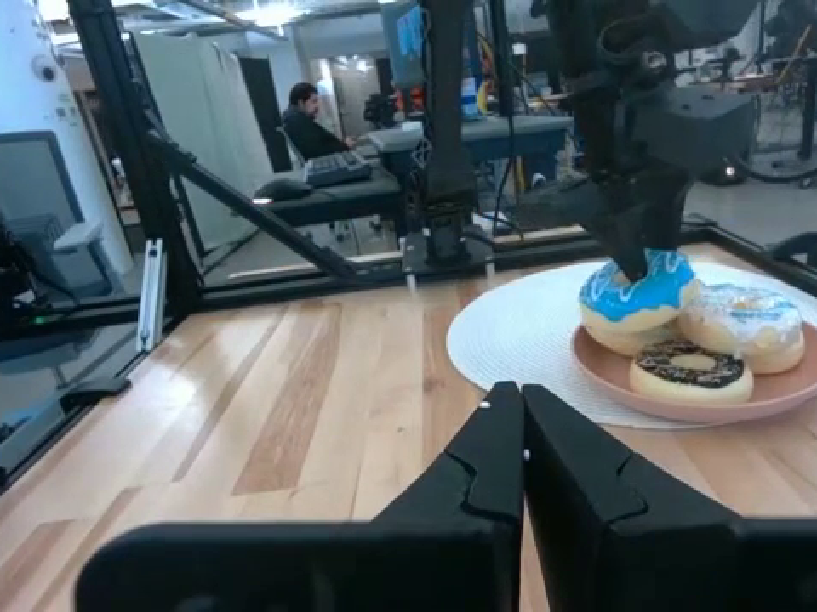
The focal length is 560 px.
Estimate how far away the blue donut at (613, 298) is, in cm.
43.3
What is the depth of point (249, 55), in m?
3.489
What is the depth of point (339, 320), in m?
0.654
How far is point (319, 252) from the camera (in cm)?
74.1
